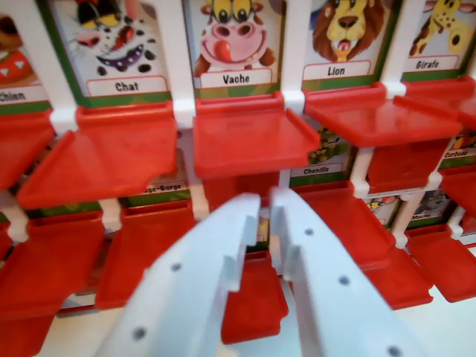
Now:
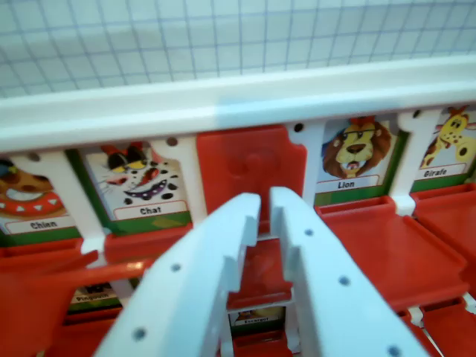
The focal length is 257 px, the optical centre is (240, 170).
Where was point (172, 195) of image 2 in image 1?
[150, 67]
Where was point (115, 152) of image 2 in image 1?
[85, 0]
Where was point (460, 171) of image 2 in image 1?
[451, 66]
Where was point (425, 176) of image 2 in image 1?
[417, 68]
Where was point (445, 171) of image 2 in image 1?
[437, 63]
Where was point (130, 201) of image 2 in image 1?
[104, 72]
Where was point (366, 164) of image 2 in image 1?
[357, 45]
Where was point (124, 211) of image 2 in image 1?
[98, 85]
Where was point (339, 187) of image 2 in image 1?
[329, 74]
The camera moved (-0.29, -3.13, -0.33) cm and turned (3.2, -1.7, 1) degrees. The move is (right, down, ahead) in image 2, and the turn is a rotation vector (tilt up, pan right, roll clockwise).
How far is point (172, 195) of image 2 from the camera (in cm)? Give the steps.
In image 1: (150, 67)
Lens distortion: small
Corrected for the turn = (150, 67) rotated by (-3.2, 1.7, -1) degrees = (159, 86)
Parallax in y = 86 - 195 = -109 px
Pixels from centre = 86 - 170 = -84 px
Depth = (focal length × move down - pixels from centre × move ahead) / parallax = (257 × (-3.13) - (-84) × (-0.33)) / (-109) = (-804.41 - 27.72) / (-109) = -832.13 / (-109) = 7.6 cm
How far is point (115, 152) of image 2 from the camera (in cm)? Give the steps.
In image 1: (85, 0)
Lens distortion: small
Corrected for the turn = (85, 0) rotated by (-3.2, 1.7, -1) degrees = (98, 25)
Parallax in y = 25 - 152 = -127 px
Pixels from centre = 25 - 170 = -145 px
Depth = (focal length × move down - pixels from centre × move ahead) / parallax = (257 × (-3.13) - (-145) × (-0.33)) / (-127) = (-804.41 - 47.85) / (-127) = -852.26 / (-127) = 6.7 cm
